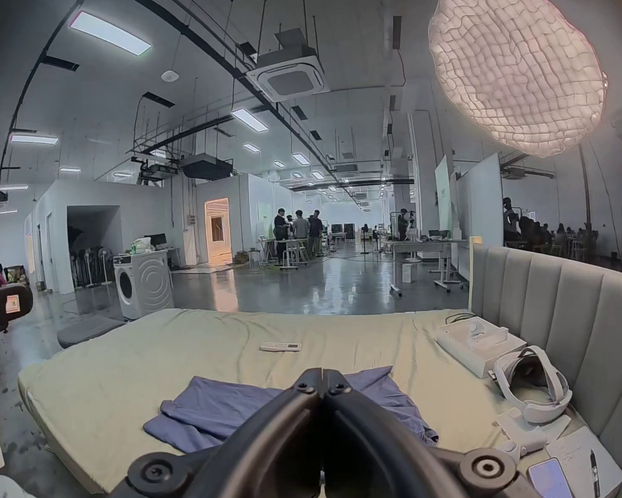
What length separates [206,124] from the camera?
4935 mm

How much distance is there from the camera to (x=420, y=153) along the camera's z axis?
215.54 inches

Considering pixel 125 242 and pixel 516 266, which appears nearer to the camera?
pixel 516 266

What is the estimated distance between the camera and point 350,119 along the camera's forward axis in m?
7.190

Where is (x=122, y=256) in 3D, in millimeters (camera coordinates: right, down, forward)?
(-2319, 39, 2376)

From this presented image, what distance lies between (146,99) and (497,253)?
785.4 cm

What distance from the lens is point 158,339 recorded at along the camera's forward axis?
94.6 centimetres

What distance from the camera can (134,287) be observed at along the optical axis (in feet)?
7.627

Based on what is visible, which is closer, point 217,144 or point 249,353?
point 249,353

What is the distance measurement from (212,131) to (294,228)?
167.28 inches

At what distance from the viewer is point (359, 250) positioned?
672.4 cm

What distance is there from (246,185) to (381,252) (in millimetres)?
4609

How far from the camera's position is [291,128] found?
577.3 centimetres

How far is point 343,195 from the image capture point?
7.124 metres

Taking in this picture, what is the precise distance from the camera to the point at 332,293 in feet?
11.493

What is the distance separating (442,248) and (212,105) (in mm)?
6883

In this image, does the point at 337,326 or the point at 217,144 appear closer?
the point at 337,326

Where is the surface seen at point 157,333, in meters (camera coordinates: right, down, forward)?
(-0.791, 0.414, 1.016)

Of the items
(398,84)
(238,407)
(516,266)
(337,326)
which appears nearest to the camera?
(238,407)

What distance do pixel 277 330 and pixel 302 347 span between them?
0.214 meters

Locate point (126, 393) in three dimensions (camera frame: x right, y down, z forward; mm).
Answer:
(-589, 432, 509)

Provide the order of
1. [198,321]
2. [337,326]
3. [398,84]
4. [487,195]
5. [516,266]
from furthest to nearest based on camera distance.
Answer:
[398,84] > [487,195] > [198,321] > [337,326] > [516,266]

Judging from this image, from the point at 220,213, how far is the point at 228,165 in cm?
161.1
